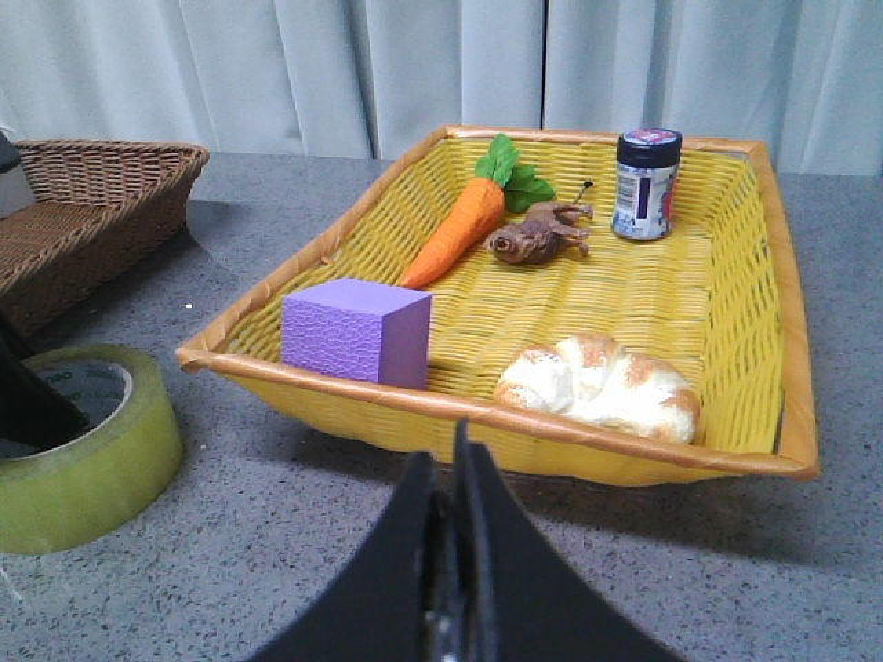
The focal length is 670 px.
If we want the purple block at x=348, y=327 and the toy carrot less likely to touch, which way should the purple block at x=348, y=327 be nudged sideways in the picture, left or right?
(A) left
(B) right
A
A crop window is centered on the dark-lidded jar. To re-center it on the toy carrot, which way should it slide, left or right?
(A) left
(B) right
A
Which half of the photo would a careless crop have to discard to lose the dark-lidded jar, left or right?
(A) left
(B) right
B
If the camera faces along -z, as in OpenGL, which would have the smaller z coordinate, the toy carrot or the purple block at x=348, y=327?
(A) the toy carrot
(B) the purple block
A
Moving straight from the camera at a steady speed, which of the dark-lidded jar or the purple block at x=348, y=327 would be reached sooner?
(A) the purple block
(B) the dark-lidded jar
A
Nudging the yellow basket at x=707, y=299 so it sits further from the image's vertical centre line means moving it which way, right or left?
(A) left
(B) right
B
